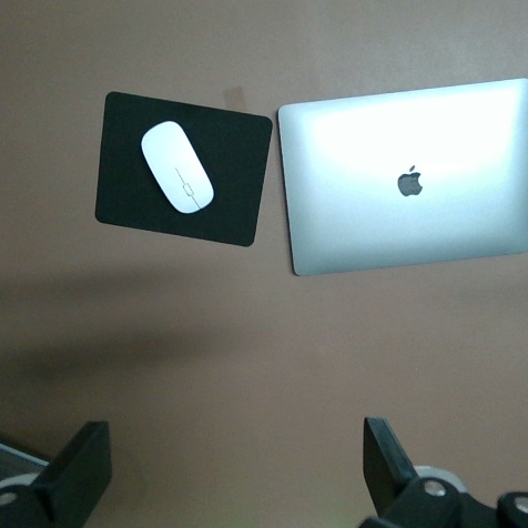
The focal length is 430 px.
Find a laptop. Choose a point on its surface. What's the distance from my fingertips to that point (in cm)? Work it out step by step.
Where the fingertips would meet: at (239, 429), depth ≈ 16.4 cm
Laptop: at (402, 178), depth ≈ 53.0 cm
Ahead = object depth − fingertip depth = 53.0 − 16.4 = 36.6 cm
Right of the fingertips ≈ 17.8 cm
Down from the fingertips ≈ -17.2 cm
Total distance = √(ahead² + right² + down²) = √(36.6² + 17.8² + (-17.2)²) = 44.2 cm
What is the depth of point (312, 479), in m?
0.621
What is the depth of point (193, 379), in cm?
59.3
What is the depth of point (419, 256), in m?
0.550
